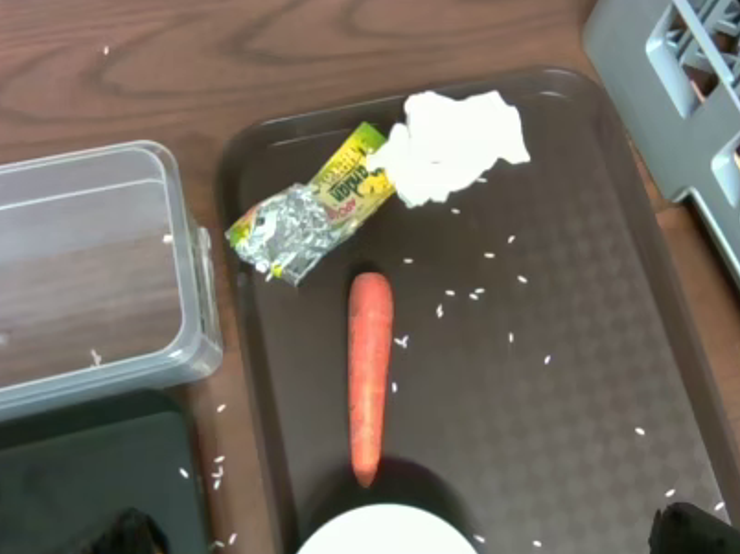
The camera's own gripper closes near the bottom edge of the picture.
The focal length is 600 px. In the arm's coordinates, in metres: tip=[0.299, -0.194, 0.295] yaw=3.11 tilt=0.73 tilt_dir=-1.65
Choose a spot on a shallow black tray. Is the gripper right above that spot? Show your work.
Shallow black tray: at (520, 455)
Where the gripper would land: (381, 506)
Offset right in the image ≈ 0.091 m
Offset up in the image ≈ 0.032 m
Image right, in the arm's axes = (cos(yaw), sin(yaw)) = (cos(3.11), sin(3.11)) = (-1.000, 0.032)
Image up, in the arm's axes = (-sin(yaw), cos(yaw)) = (-0.032, -1.000)
Move = offset right × image right + offset up × image up = 0.091 × (-1.000, 0.032) + 0.032 × (-0.032, -1.000) = (-0.092, -0.029) m
Target = tip + move = (0.299, -0.194) + (-0.092, -0.029) = (0.207, -0.223) m
Distance to move = √((-0.092)² + (-0.029)²) = 0.096 m
Lined up (within 0.02 m)? 0.096 ≥ 0.02, so no
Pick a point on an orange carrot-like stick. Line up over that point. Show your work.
Orange carrot-like stick: at (372, 308)
Where the gripper would land: (381, 506)
Offset right in the image ≈ -0.007 m
Offset up in the image ≈ 0.122 m
Image right, in the arm's axes = (cos(yaw), sin(yaw)) = (cos(3.11), sin(3.11)) = (-1.000, 0.032)
Image up, in the arm's axes = (-sin(yaw), cos(yaw)) = (-0.032, -1.000)
Move = offset right × image right + offset up × image up = -0.007 × (-1.000, 0.032) + 0.122 × (-0.032, -1.000) = (0.003, -0.122) m
Target = tip + move = (0.299, -0.194) + (0.003, -0.122) = (0.302, -0.316) m
Distance to move = √(0.003² + (-0.122)²) = 0.122 m
Lined up before moving (within 0.02 m)? 0.122 ≥ 0.02, so no
